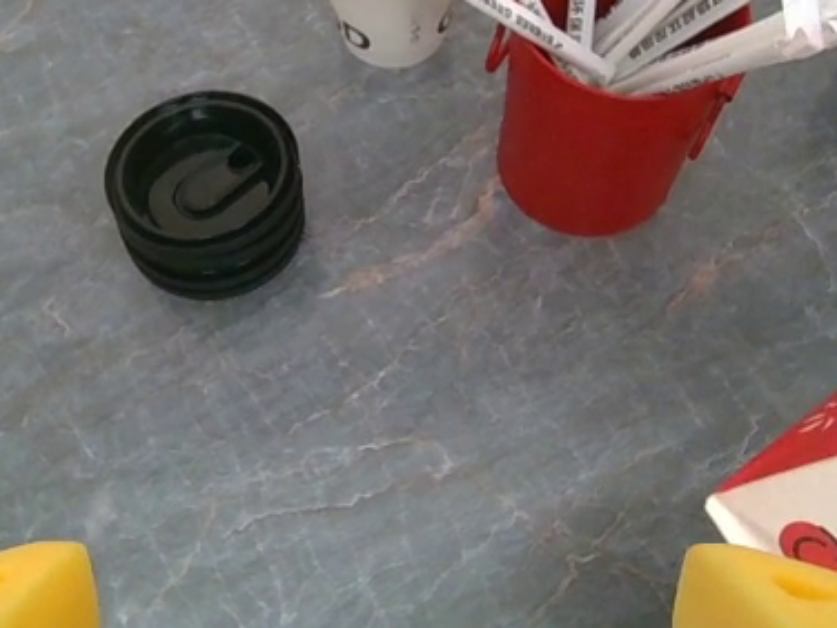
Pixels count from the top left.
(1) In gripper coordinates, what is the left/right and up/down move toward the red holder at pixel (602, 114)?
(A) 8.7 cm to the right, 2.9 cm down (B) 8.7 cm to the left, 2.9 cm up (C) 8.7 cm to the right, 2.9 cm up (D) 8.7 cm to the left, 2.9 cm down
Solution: A
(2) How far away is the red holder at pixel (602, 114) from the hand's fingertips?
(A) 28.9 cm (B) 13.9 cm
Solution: A
